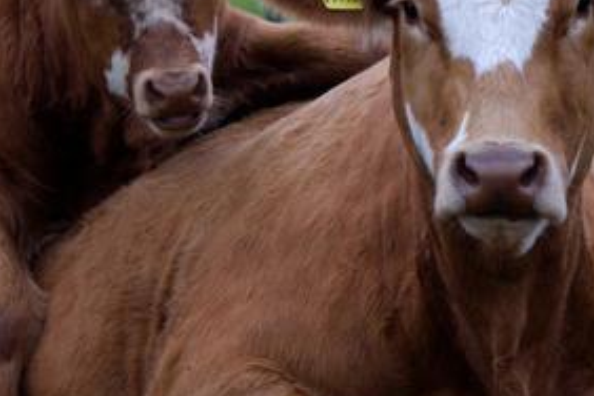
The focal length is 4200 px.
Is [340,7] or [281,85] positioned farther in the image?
[281,85]

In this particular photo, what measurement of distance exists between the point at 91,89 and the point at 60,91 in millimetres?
104

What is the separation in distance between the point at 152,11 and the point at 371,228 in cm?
159

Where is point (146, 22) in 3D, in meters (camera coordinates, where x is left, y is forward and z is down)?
(0.43, 12.10, -0.51)

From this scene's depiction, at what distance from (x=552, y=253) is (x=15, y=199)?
10.0 feet

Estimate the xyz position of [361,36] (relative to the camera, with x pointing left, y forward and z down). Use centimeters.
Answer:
(-16, 1079, -41)

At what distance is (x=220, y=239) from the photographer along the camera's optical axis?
11.6 metres

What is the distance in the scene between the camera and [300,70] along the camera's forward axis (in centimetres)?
1346

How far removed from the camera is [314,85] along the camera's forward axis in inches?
531

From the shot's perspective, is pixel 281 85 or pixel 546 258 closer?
pixel 546 258

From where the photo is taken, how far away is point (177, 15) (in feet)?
39.9

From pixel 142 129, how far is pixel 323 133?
1024mm

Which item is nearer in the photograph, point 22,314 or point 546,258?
point 546,258

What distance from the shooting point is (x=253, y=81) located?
13331mm

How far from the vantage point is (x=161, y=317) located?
38.7ft

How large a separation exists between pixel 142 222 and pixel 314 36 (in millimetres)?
1321

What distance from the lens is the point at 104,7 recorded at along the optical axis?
482 inches

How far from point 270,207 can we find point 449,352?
1.33m

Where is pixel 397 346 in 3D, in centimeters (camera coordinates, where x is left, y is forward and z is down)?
(-25, 1031, 36)

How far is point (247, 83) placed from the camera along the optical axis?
13300 mm

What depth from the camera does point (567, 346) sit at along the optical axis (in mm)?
10404
